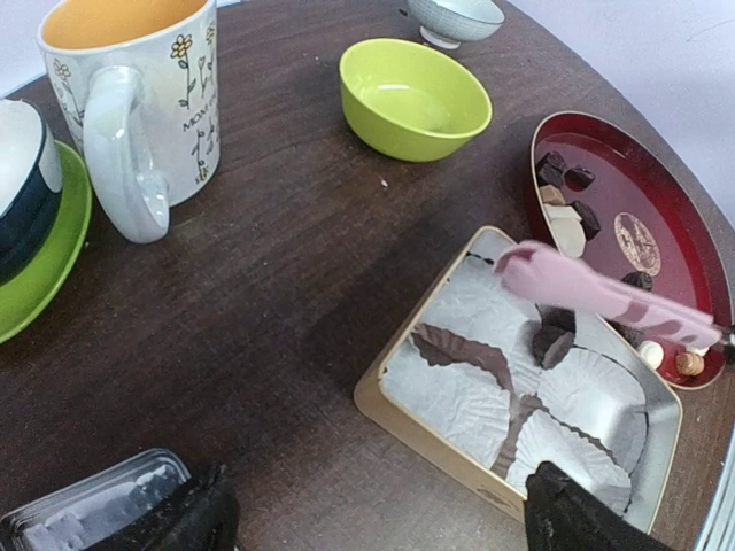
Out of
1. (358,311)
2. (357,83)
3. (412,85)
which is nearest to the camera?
(358,311)

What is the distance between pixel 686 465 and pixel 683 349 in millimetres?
109

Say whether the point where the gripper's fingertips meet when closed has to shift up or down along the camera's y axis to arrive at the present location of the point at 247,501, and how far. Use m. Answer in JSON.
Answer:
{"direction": "down", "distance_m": 0.051}

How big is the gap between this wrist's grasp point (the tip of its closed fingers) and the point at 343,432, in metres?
0.099

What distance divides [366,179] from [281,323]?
0.385 feet

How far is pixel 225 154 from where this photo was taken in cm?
23.7

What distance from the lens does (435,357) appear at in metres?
0.214

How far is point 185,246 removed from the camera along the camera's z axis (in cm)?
20.5

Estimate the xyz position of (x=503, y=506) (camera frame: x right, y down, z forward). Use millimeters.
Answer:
(69, 120, 180)

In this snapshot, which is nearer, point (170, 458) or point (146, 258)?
point (170, 458)

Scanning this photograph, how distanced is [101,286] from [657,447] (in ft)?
1.182

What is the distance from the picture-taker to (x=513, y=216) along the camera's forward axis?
0.285 metres

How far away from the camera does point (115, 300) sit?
7.11 inches

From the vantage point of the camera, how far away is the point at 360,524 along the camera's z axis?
0.558 ft

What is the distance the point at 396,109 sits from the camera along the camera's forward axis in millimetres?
286

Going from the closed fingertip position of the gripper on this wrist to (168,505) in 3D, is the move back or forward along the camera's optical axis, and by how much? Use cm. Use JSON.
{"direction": "back", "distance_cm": 2.7}

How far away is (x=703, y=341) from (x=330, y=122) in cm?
28.6

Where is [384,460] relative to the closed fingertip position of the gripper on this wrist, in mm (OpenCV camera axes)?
(2, 37, 94)

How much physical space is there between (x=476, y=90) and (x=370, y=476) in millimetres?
273

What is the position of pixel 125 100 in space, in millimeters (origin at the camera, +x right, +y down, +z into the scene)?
(-90, -67, 108)

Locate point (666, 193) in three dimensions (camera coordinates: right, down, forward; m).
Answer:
(0.361, -0.117, 0.380)

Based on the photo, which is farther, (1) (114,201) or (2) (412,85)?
(2) (412,85)

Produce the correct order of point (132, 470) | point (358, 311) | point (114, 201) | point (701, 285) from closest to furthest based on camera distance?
point (114, 201) < point (132, 470) < point (358, 311) < point (701, 285)

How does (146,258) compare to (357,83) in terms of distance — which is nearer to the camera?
(146,258)

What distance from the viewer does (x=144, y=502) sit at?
145mm

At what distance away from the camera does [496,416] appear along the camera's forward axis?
206 millimetres

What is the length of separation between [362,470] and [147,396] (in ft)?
0.381
